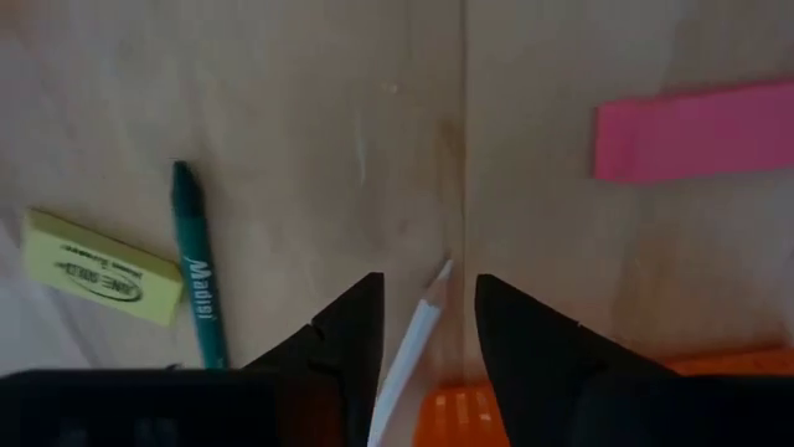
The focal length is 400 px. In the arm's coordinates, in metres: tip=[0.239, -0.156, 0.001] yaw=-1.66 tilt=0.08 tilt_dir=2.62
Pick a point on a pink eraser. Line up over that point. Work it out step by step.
Pink eraser: at (695, 130)
Where the gripper would land: (434, 267)
Error right in the image ≈ 0.063 m
Error up in the image ≈ 0.044 m
Image right, in the arm's axes = (cos(yaw), sin(yaw)) = (cos(-1.66), sin(-1.66)) = (-0.089, -0.996)
Image up, in the arm's axes = (-sin(yaw), cos(yaw)) = (0.996, -0.089)
Move = error right × image right + error up × image up = 0.063 × (-0.089, -0.996) + 0.044 × (0.996, -0.089) = (0.038, -0.067) m
Goal = tip + move = (0.239, -0.156) + (0.038, -0.067) = (0.277, -0.223) m
Length of the move = √(0.038² + (-0.067)²) = 0.077 m
Lined up already (within 0.02 m)? 0.077 ≥ 0.02, so no
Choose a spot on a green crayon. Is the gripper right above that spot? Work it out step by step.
Green crayon: at (197, 298)
Where the gripper would land: (434, 267)
Error right in the image ≈ -0.073 m
Error up in the image ≈ -0.008 m
Image right, in the arm's axes = (cos(yaw), sin(yaw)) = (cos(-1.66), sin(-1.66)) = (-0.089, -0.996)
Image up, in the arm's axes = (-sin(yaw), cos(yaw)) = (0.996, -0.089)
Move = error right × image right + error up × image up = -0.073 × (-0.089, -0.996) + (-0.008) × (0.996, -0.089) = (-0.001, 0.073) m
Goal = tip + move = (0.239, -0.156) + (-0.001, 0.073) = (0.238, -0.083) m
Length of the move = √((-0.001)² + 0.073²) = 0.073 m
Lined up (within 0.02 m)? 0.073 ≥ 0.02, so no
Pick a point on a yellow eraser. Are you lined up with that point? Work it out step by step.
Yellow eraser: at (101, 268)
Where the gripper would land: (434, 267)
Error right in the image ≈ -0.101 m
Error up in the image ≈ 0.002 m
Image right, in the arm's axes = (cos(yaw), sin(yaw)) = (cos(-1.66), sin(-1.66)) = (-0.089, -0.996)
Image up, in the arm's axes = (-sin(yaw), cos(yaw)) = (0.996, -0.089)
Move = error right × image right + error up × image up = -0.101 × (-0.089, -0.996) + 0.002 × (0.996, -0.089) = (0.011, 0.100) m
Goal = tip + move = (0.239, -0.156) + (0.011, 0.100) = (0.250, -0.056) m
Length of the move = √(0.011² + 0.100²) = 0.101 m
Lined up (within 0.02 m)? 0.101 ≥ 0.02, so no
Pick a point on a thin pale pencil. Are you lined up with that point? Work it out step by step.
Thin pale pencil: at (416, 335)
Where the gripper would land: (434, 267)
Error right in the image ≈ -0.005 m
Error up in the image ≈ -0.026 m
Image right, in the arm's axes = (cos(yaw), sin(yaw)) = (cos(-1.66), sin(-1.66)) = (-0.089, -0.996)
Image up, in the arm's axes = (-sin(yaw), cos(yaw)) = (0.996, -0.089)
Move = error right × image right + error up × image up = -0.005 × (-0.089, -0.996) + (-0.026) × (0.996, -0.089) = (-0.025, 0.007) m
Goal = tip + move = (0.239, -0.156) + (-0.025, 0.007) = (0.214, -0.149) m
Length of the move = √((-0.025)² + 0.007²) = 0.026 m
Lined up (within 0.02 m)? 0.026 ≥ 0.02, so no
